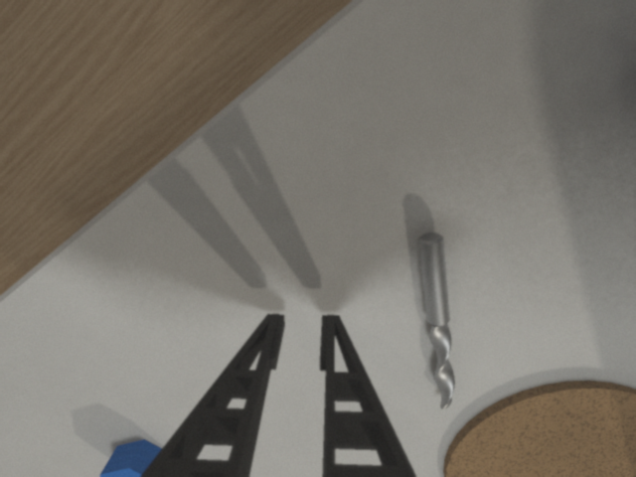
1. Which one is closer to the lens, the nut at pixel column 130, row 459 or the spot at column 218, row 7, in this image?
The nut at pixel column 130, row 459.
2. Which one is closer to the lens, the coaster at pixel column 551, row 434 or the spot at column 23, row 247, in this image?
The coaster at pixel column 551, row 434.
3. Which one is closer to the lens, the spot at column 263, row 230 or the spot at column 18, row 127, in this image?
The spot at column 263, row 230.
